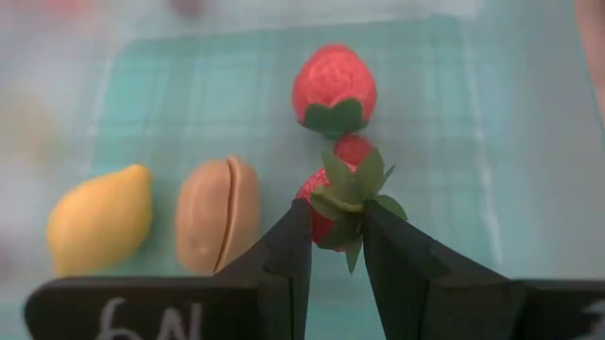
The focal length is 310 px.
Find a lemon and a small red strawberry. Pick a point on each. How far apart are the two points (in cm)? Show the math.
Lemon: at (99, 217), depth ≈ 14.1 cm
Small red strawberry: at (354, 147), depth ≈ 15.4 cm
Offset in the image plane ≈ 12.4 cm
Depth offset = 15.4 − 14.1 = 1.3 cm
Total distance = √(offset in the image plane² + depth offset²) = √(12.4² + 1.3²) = 12.5 cm
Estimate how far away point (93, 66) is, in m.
0.217
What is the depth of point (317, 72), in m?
0.144
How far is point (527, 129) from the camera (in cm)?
16.8
